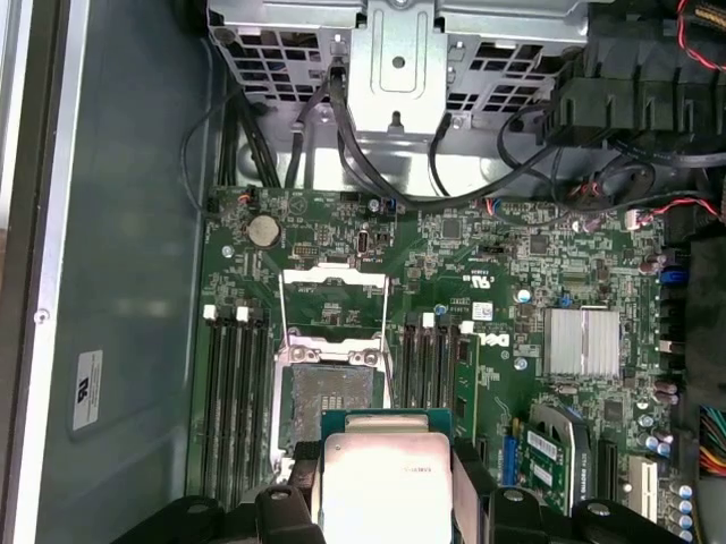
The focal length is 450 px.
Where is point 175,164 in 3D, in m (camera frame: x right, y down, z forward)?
(-0.104, -0.063, 0.252)

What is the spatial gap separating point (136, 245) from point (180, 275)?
57 millimetres

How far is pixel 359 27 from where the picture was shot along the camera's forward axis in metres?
0.226

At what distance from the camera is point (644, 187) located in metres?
0.292

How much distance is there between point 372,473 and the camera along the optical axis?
0.145 metres

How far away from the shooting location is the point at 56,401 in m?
0.158

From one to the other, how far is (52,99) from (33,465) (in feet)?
0.391

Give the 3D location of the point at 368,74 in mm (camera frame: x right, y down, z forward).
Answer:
(4, -99, 220)

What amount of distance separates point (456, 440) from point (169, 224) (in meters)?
0.188

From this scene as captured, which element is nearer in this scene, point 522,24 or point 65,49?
point 65,49

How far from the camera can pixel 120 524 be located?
0.704 ft

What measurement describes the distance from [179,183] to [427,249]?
0.515 ft

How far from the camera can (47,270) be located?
0.145 m

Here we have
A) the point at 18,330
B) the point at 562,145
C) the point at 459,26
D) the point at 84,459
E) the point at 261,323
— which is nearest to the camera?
the point at 18,330

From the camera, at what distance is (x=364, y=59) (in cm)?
22.1

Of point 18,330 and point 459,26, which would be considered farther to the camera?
point 459,26

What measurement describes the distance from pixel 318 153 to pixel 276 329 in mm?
125

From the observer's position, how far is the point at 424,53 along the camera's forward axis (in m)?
0.221

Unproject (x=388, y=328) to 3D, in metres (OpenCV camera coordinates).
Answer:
(0.018, 0.033, 0.292)

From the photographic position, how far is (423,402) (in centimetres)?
28.5

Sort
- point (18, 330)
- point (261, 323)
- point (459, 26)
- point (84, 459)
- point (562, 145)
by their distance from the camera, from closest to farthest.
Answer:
point (18, 330) → point (84, 459) → point (459, 26) → point (562, 145) → point (261, 323)

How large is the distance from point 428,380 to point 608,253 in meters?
0.146
